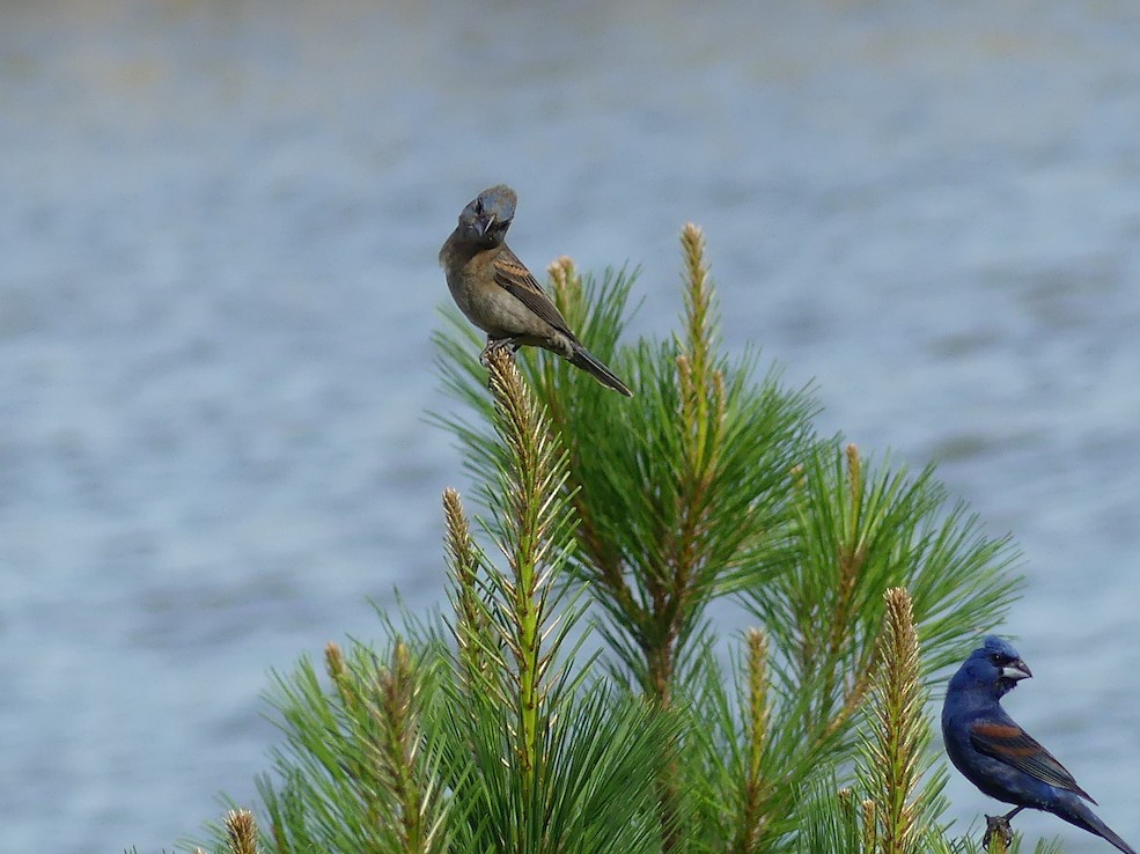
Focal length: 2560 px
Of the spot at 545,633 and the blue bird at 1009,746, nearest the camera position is the spot at 545,633.
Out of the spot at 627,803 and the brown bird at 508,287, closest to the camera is the spot at 627,803.
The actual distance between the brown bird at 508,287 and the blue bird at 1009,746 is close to 0.4 m.
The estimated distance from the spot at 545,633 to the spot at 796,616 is 0.5 m.
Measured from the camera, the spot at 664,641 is 1.5 m away.
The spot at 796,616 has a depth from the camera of 1.6 m.
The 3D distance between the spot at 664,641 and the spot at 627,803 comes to 0.4 m.
